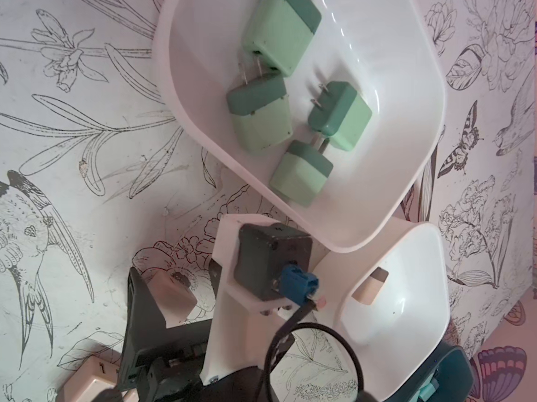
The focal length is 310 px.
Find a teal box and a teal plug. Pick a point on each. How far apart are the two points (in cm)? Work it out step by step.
Teal box: at (257, 102), depth ≈ 22.8 cm
Teal plug: at (282, 27), depth ≈ 21.6 cm
Gap across the image ≈ 4.7 cm
Depth gap = 22.8 - 21.6 = 1.2 cm
Distance = √(gap across the image² + depth gap²) = √(4.7² + 1.2²) = 4.9 cm
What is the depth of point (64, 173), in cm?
21.1
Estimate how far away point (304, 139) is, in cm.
28.9
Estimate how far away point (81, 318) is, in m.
0.25
